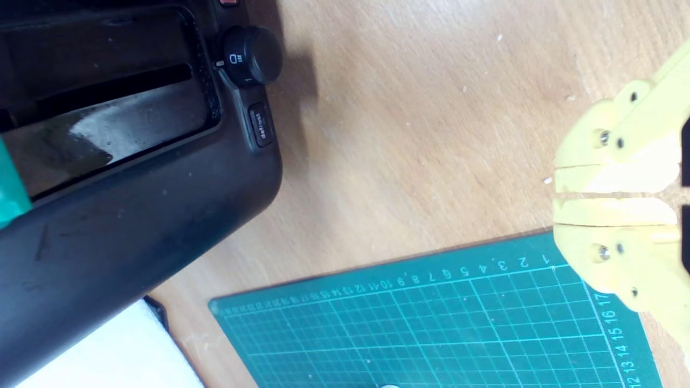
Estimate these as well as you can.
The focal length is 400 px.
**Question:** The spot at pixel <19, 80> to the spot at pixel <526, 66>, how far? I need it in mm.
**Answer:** 257 mm.

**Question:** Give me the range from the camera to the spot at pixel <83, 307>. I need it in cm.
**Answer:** 19.0 cm.

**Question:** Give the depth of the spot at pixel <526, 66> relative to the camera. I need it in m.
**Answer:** 0.238 m.

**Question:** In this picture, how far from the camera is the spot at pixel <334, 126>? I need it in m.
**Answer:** 0.320 m.

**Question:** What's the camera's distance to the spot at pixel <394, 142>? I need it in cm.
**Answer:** 30.0 cm.

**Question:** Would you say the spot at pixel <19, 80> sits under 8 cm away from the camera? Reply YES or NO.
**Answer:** NO.

